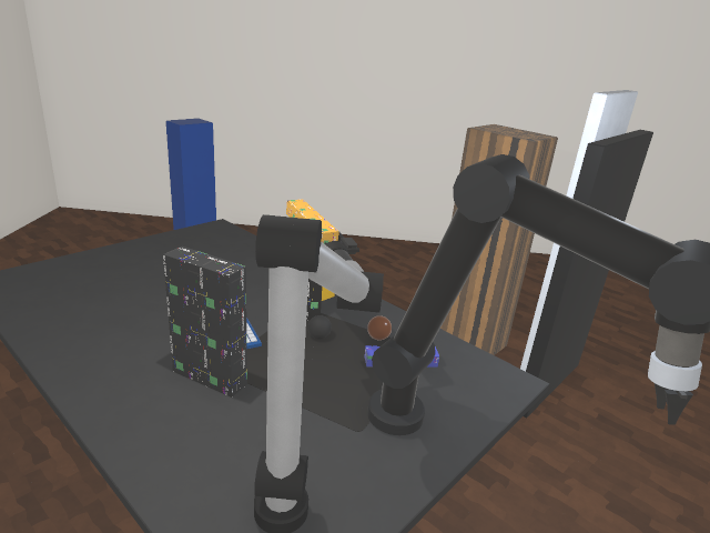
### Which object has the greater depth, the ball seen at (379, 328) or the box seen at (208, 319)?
ball

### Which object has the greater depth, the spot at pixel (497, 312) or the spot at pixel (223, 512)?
spot at pixel (497, 312)

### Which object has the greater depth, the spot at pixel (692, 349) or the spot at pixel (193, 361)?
spot at pixel (193, 361)

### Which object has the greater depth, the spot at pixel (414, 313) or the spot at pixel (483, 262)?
spot at pixel (483, 262)

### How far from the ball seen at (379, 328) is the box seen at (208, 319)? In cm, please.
49.4

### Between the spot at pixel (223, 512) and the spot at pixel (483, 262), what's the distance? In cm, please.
184.2

